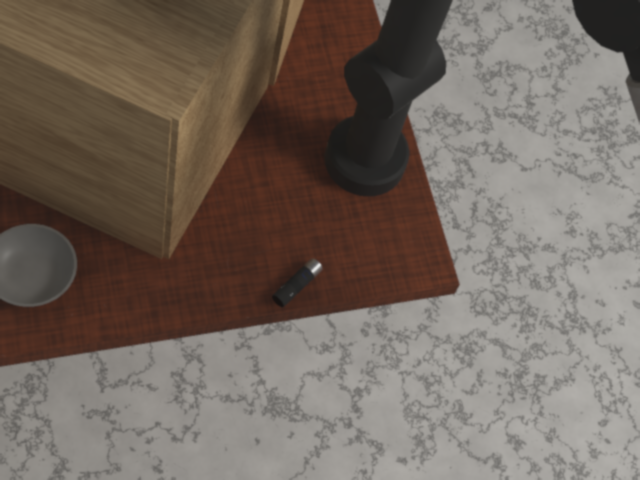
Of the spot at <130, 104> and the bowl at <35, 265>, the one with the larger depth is the bowl at <35, 265>.
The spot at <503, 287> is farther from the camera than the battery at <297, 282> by 3.2 feet.
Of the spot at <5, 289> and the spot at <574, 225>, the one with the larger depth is the spot at <574, 225>.
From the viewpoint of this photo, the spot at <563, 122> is 8.5 feet away.
